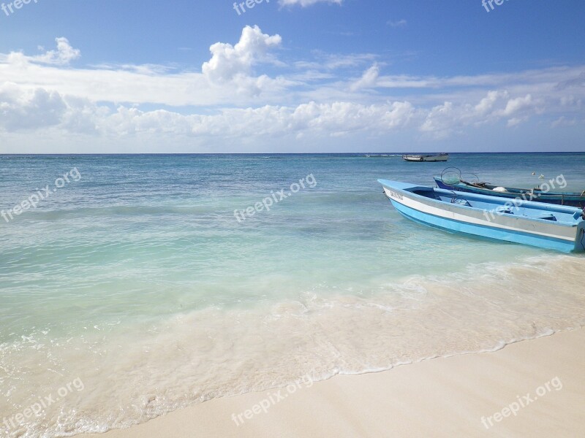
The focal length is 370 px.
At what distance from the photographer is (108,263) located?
9.57 meters

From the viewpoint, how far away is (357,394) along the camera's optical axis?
428cm

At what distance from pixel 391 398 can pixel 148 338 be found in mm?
3698

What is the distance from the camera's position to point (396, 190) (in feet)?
53.4

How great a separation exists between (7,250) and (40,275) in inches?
118

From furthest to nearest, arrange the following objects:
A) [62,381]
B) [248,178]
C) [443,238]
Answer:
[248,178] > [443,238] > [62,381]

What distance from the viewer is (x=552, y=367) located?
482cm

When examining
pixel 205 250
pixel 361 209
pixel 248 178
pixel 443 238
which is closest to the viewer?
pixel 205 250

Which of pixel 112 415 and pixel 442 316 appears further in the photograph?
pixel 442 316

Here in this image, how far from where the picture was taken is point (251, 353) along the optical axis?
526 cm

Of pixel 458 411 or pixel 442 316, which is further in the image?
pixel 442 316

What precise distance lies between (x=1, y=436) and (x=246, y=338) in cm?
302

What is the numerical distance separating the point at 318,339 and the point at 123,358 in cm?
281

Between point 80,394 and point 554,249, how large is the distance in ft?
41.4

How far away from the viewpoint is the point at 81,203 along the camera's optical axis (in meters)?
19.5

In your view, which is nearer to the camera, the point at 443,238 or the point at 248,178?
the point at 443,238

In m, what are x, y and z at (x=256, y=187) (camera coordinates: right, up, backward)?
(-2.99, 2.63, -30.33)

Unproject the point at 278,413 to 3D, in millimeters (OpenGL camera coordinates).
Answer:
(-156, -2133, -4020)

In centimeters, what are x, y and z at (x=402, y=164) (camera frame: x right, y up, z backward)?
(2177, 1077, -7262)

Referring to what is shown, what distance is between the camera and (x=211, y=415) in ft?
13.1

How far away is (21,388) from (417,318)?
5767mm

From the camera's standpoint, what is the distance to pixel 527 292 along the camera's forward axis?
7695mm

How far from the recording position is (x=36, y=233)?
41.0 feet
